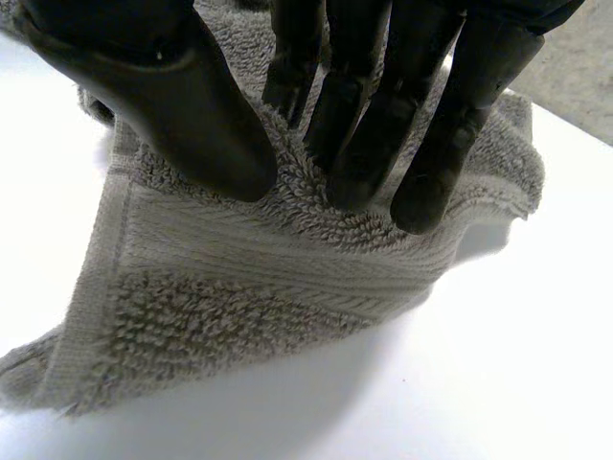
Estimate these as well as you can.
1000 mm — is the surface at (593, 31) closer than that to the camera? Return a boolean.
True
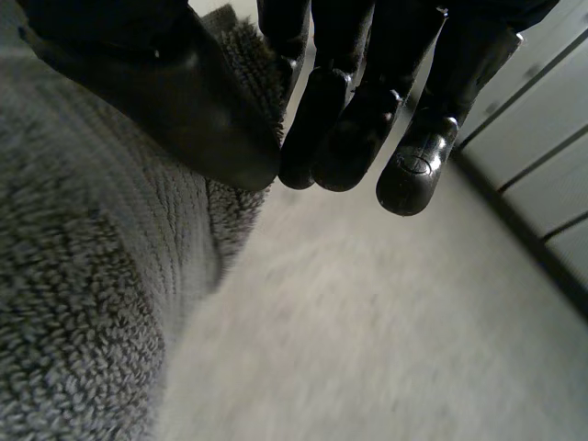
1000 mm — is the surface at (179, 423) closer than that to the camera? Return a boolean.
True
